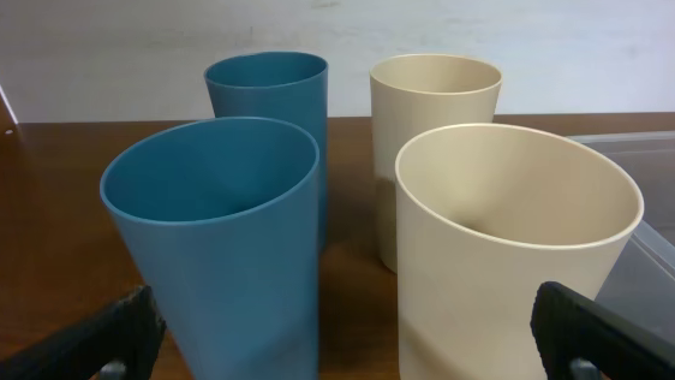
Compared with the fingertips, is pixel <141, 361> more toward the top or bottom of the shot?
Pixel <141, 361> is nearer the bottom of the shot than the fingertips.
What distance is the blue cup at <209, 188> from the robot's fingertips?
That's about 0.137 meters.
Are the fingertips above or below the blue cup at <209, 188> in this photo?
The fingertips appear below the blue cup at <209, 188> in the photo.
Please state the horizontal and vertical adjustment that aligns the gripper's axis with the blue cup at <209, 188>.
Shift 0.075 meters left and 0.030 meters down.
